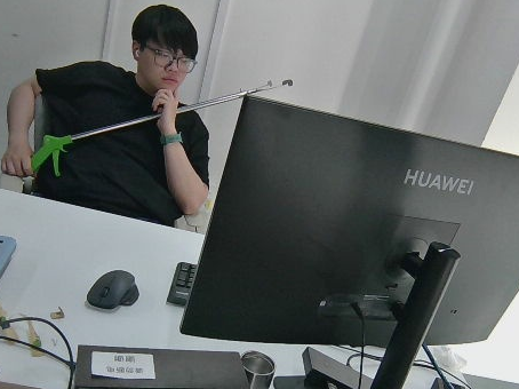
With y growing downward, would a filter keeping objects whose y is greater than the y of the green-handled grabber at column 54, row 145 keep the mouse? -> yes
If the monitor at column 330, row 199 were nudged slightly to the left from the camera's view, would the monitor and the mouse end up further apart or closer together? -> closer together
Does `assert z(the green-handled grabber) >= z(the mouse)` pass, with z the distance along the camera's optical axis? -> yes
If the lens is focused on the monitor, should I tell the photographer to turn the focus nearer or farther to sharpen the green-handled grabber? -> farther
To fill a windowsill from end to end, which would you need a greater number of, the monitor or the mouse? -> the mouse
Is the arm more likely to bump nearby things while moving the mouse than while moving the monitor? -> no
